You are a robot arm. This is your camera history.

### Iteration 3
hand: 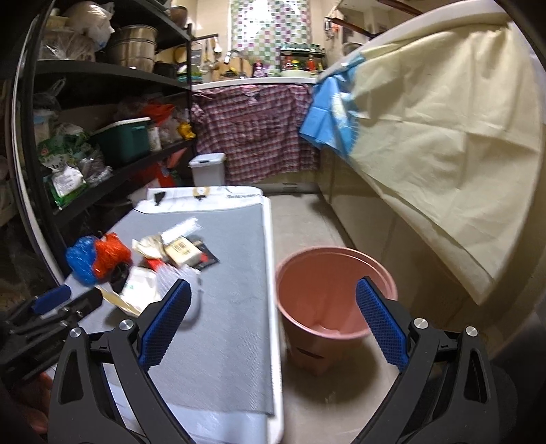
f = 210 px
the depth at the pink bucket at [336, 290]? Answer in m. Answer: 0.522
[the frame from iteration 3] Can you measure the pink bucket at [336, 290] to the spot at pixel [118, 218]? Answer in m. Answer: 0.837

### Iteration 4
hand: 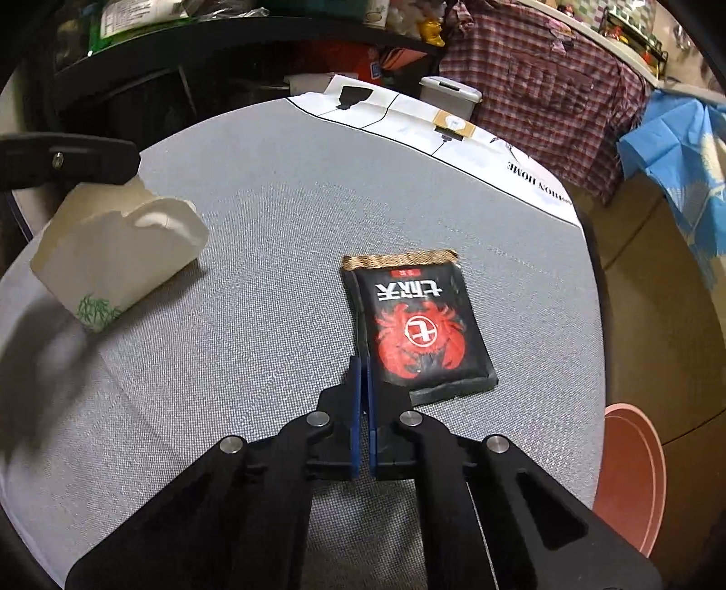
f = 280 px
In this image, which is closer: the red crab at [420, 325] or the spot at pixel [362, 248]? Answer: red crab at [420, 325]

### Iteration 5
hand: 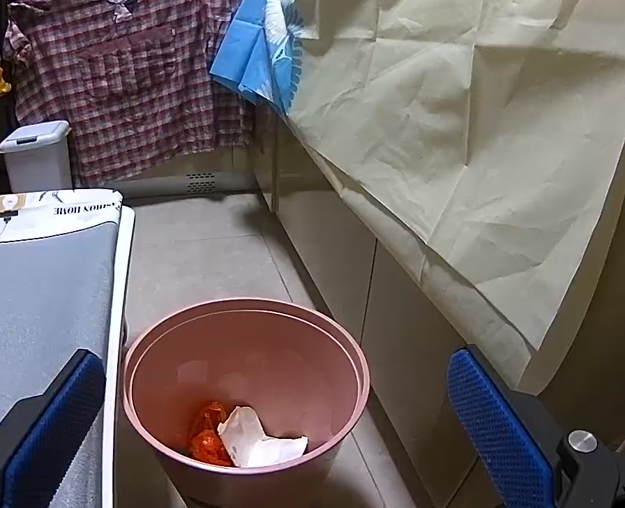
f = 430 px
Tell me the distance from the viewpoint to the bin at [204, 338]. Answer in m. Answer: 0.512
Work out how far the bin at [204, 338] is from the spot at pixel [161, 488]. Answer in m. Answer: 0.259
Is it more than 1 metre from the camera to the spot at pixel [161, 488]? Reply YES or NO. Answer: NO

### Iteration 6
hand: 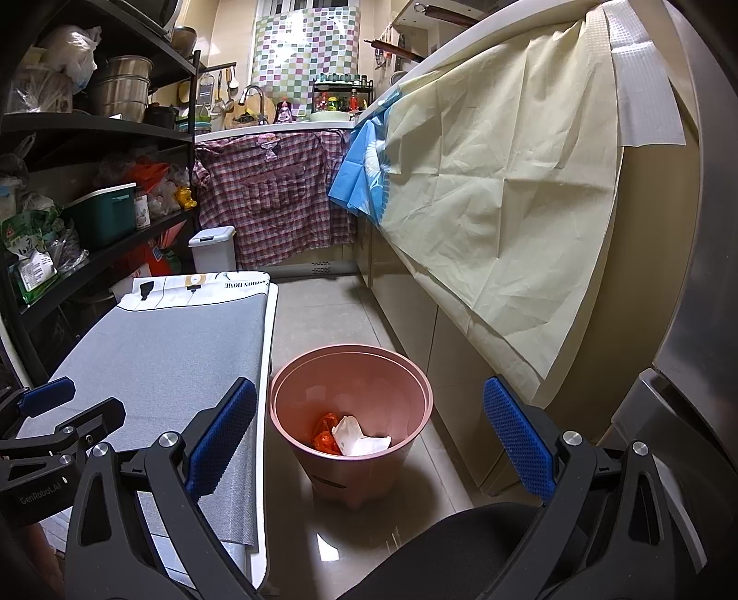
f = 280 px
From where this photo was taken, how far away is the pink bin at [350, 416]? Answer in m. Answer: 0.576
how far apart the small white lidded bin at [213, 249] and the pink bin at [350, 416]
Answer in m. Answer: 0.955
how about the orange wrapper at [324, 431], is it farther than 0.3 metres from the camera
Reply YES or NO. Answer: YES
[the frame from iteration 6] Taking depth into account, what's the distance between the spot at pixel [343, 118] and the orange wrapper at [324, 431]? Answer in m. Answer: 1.436
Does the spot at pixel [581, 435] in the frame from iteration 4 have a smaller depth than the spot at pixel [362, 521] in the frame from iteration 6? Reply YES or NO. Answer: YES
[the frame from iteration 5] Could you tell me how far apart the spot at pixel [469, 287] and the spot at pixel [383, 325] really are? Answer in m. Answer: 0.311
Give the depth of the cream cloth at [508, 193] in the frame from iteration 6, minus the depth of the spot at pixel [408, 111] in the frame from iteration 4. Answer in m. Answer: -0.082
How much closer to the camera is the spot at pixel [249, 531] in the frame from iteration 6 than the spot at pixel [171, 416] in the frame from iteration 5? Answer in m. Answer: 0.319
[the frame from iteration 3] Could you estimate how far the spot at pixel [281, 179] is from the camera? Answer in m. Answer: 1.466
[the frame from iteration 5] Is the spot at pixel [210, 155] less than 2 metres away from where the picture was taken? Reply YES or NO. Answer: YES
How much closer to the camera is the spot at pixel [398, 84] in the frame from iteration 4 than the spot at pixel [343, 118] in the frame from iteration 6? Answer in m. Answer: 0.454
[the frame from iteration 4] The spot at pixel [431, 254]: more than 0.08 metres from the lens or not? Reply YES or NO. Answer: YES
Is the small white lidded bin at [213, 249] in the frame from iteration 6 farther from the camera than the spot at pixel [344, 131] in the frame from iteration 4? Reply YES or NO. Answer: YES
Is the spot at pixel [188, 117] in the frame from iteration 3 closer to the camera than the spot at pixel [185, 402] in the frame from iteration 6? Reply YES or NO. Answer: NO
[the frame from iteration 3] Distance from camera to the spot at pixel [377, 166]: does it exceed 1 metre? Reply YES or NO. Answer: NO
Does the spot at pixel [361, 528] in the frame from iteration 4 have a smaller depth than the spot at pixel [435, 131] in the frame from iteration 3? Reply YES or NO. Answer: YES
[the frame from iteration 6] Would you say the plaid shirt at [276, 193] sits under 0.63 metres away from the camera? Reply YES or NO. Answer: NO
